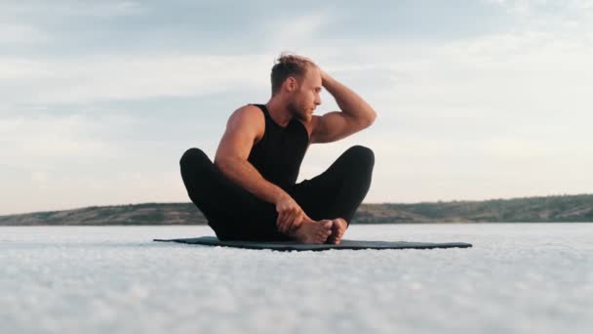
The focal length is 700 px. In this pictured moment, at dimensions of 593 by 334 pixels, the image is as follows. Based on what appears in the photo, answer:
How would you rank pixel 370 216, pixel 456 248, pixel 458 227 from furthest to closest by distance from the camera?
pixel 370 216, pixel 458 227, pixel 456 248

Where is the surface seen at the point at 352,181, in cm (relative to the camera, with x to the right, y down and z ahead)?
(19, 5, 231)

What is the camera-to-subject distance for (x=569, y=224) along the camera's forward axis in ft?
20.4

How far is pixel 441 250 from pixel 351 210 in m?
0.45

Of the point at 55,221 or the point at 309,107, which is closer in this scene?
the point at 309,107

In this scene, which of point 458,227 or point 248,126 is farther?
point 458,227

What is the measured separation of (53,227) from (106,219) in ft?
2.64

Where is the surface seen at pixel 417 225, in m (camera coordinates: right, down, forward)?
(1.22, 0.58, 7.05)

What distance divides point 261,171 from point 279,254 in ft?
2.10

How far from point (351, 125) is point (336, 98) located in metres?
0.12

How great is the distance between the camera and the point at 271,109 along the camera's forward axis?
2.37 meters

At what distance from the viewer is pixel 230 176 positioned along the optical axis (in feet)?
7.18

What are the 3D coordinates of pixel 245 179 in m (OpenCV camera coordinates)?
(-0.16, 0.04, 2.14)

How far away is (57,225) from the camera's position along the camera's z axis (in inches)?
329

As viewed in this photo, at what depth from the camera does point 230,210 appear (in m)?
2.28

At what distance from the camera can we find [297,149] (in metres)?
2.39

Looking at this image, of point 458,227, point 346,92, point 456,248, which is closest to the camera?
point 456,248

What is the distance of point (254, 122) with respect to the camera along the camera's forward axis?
2.27m

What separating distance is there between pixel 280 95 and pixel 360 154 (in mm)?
336

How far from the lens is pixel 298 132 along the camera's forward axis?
2.38 metres

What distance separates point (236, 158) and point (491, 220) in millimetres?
6138

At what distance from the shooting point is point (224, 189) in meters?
2.23

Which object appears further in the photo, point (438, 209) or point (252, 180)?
point (438, 209)
